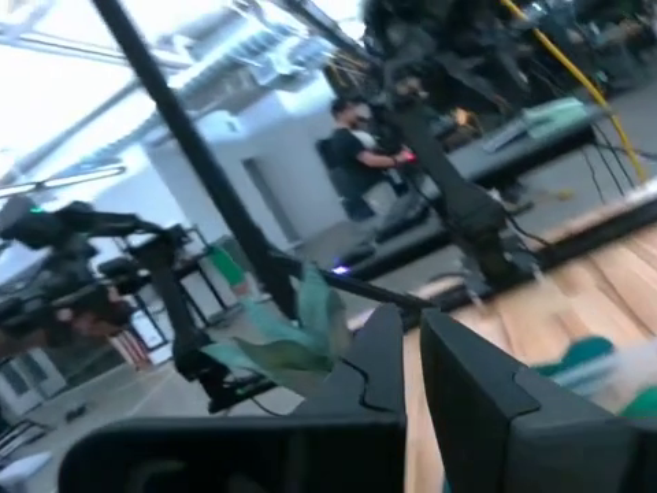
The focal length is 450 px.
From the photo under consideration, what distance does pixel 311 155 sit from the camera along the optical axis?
5071 millimetres

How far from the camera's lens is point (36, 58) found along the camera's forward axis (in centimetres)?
369.3

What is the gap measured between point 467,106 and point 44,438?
544.2cm

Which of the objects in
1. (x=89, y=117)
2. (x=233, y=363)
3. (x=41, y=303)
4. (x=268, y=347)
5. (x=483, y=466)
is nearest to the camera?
(x=483, y=466)

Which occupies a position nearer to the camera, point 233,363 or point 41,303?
point 233,363

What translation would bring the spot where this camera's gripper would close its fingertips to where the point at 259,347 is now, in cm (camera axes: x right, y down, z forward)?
(-8.4, 7.7, 32.4)

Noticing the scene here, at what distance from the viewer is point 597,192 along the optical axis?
264.3cm

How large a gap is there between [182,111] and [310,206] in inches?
171.88

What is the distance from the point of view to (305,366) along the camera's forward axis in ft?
1.520

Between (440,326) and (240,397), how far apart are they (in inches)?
35.42

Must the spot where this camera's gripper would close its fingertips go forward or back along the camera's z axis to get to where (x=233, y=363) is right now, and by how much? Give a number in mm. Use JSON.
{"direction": "forward", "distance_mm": 396}

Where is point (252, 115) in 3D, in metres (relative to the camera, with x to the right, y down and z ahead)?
(-0.831, -1.449, 5.005)

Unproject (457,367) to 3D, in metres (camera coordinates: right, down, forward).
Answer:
(0.022, 0.020, 0.073)

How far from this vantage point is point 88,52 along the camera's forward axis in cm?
398.9

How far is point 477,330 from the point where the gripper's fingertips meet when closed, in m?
0.601

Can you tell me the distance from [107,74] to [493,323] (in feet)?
15.094

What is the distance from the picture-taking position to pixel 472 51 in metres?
0.464

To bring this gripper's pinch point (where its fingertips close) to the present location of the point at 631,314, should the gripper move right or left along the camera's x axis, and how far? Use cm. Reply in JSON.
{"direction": "right", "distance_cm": 34.1}

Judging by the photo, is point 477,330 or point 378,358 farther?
point 477,330

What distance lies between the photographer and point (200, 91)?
4970mm

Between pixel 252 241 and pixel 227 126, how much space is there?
453.1 centimetres

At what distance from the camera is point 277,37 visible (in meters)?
4.804

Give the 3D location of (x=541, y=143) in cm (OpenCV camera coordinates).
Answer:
(47.3, -22.9, 95.1)

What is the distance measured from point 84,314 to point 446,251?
780 millimetres

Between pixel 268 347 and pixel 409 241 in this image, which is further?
pixel 409 241

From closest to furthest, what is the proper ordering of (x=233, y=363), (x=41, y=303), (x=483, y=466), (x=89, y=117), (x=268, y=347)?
(x=483, y=466)
(x=268, y=347)
(x=233, y=363)
(x=41, y=303)
(x=89, y=117)

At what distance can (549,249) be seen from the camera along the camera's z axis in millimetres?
735
